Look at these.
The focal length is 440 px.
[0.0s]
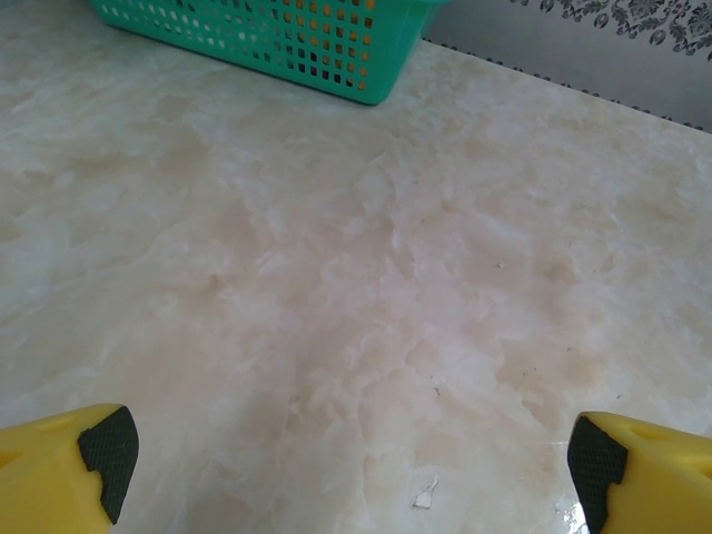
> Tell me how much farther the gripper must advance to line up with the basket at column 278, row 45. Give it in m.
Approx. 0.332 m.
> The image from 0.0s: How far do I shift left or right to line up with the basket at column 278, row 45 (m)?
Left: 0.061 m.
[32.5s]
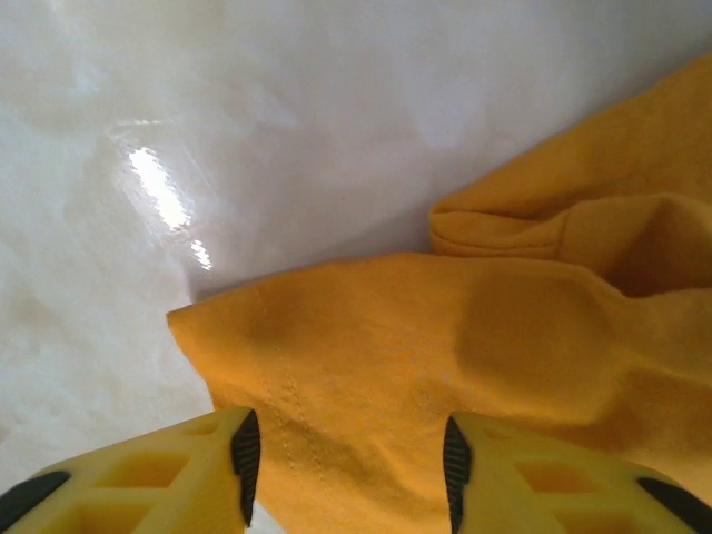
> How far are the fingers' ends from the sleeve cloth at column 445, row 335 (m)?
Approx. 0.030 m.
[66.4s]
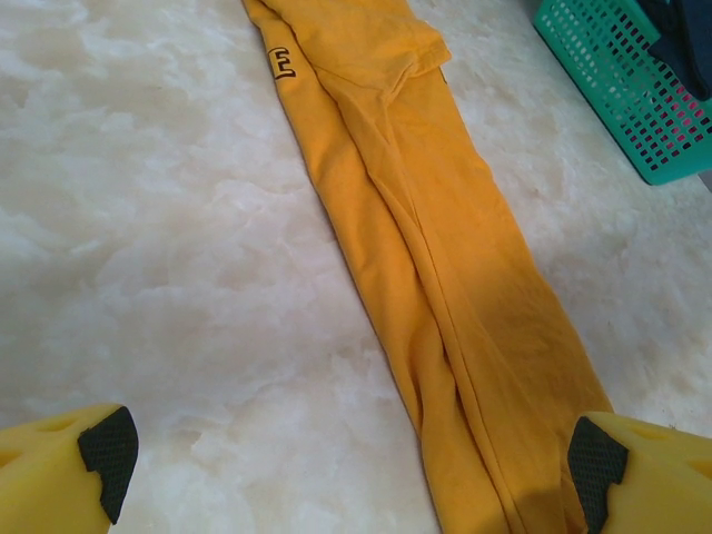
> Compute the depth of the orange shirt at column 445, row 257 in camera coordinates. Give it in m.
Approx. 0.304 m.
